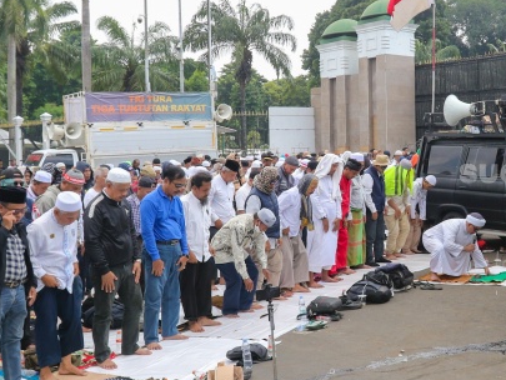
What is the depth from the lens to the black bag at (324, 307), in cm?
902.3
